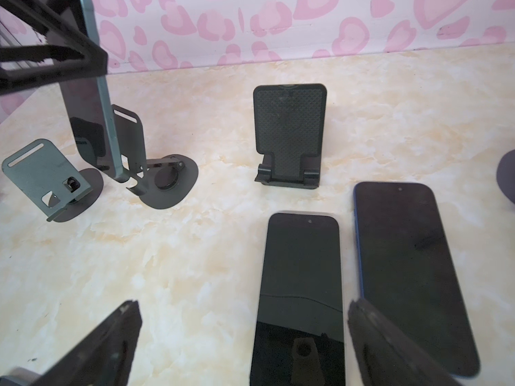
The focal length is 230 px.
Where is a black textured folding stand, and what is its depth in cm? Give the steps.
Location: (288, 106)
Opposite edges: (290, 84), (290, 186)
Size in pixels = 186 - 84 = 102 px
Actual size ≈ 10.3 cm
Depth = focal length * actual size / size in pixels = 230 * 10.3 / 102 = 23.2 cm
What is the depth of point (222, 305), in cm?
21.6
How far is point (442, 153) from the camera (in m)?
0.26
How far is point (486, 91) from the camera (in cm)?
28.9
